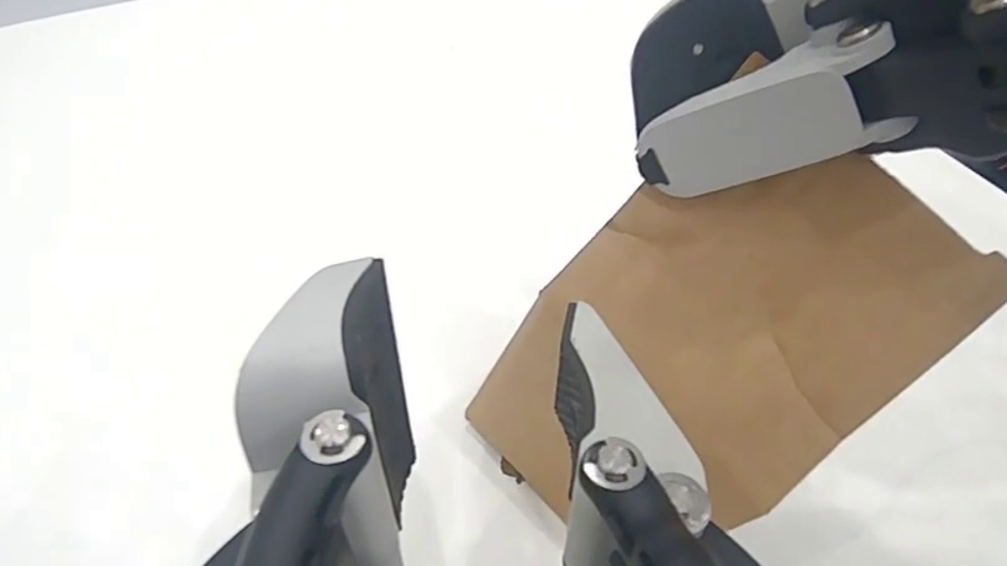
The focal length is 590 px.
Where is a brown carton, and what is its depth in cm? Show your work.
Location: (762, 329)
Opposite edges: (621, 206), (834, 448)
Size in the image = √((834 − 621)² + (448 − 206)²) = 322 px
Physical size ≈ 8.7 cm
Distance = focal length × physical size / size in the image = 590 × 8.7 / 322 = 15.9 cm
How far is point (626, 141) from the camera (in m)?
0.402
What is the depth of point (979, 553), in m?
0.256
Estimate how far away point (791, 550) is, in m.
0.233
